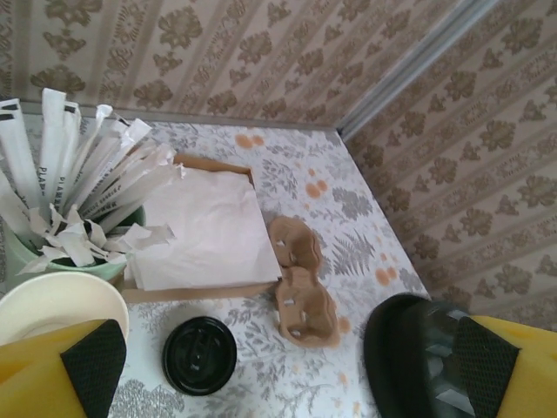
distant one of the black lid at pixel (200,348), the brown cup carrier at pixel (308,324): The brown cup carrier
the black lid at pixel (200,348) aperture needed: 90 millimeters
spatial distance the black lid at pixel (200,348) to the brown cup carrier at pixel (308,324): 194 millimeters
